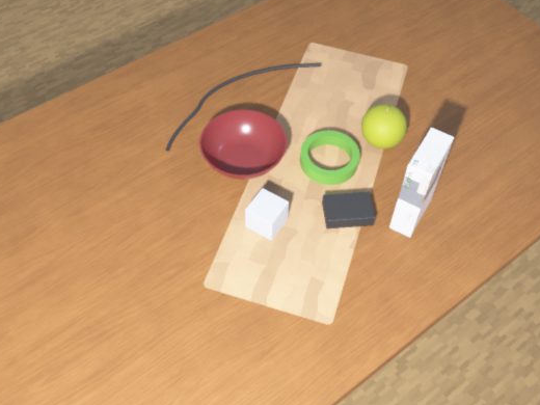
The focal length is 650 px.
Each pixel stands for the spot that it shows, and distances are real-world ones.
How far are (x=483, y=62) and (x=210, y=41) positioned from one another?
544mm

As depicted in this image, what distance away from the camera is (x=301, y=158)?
1.099m

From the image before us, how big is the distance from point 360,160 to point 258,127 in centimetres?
18.8

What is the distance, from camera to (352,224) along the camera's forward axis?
41.03 inches

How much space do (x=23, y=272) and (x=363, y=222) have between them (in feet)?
1.736

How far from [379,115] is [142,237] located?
439 millimetres

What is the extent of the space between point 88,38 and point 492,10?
1769 mm

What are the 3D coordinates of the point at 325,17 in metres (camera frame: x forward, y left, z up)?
(1.350, -0.116, 0.386)

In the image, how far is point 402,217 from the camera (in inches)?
39.87

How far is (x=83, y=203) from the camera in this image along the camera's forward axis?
1070 mm

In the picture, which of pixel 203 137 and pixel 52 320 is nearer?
pixel 52 320

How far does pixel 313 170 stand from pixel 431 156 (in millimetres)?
224

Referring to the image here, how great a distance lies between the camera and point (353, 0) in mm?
1383

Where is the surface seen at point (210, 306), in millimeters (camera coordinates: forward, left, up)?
(966, 88, -154)

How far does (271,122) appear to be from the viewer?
1.122 meters

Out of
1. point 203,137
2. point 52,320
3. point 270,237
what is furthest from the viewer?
point 203,137

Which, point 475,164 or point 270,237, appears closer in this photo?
point 270,237

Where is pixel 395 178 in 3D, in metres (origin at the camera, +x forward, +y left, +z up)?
(1.109, -0.214, 0.042)

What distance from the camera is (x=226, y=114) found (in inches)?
44.36

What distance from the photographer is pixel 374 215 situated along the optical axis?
3.390ft

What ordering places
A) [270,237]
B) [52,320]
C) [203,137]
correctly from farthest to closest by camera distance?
[203,137]
[270,237]
[52,320]

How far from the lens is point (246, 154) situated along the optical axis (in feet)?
3.700
